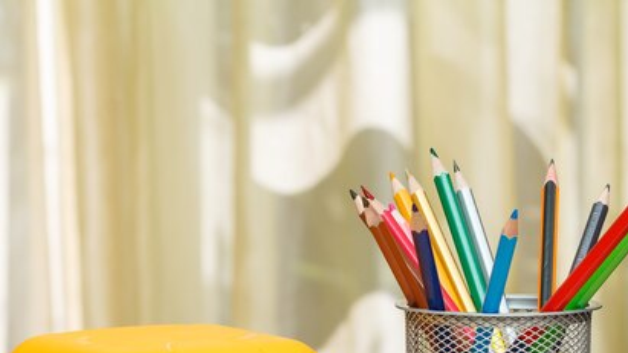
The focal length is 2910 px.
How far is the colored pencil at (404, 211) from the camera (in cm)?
133.4
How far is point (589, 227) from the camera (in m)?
1.332
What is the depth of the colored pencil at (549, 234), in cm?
133.4
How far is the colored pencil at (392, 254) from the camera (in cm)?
131.6
